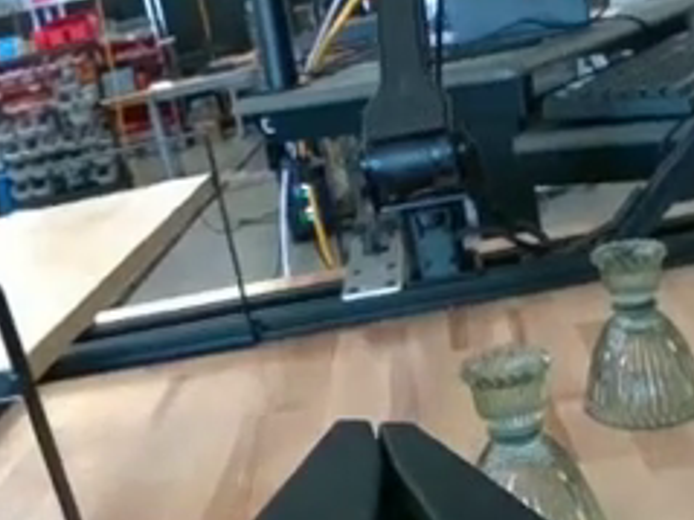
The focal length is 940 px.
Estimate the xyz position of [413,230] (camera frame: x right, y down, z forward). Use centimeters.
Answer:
(5.1, -2.2, 74.4)

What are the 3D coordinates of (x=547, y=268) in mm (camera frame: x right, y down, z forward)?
(141, 7, 678)

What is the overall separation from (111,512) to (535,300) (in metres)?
0.33

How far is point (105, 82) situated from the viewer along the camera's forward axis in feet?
13.05

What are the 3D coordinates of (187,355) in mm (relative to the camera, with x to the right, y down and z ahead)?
(-120, 72, 692)

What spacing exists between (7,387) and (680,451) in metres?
0.30

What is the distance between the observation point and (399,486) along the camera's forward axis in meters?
0.09

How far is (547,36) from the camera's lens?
116.4cm

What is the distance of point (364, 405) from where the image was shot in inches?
21.53

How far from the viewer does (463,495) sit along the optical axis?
0.08 meters

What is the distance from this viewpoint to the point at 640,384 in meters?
0.49

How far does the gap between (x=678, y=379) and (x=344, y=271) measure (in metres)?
0.30

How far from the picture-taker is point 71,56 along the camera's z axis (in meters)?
3.92

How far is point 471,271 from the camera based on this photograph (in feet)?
2.30

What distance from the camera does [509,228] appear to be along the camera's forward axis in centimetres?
72.2

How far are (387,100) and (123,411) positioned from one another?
301 millimetres
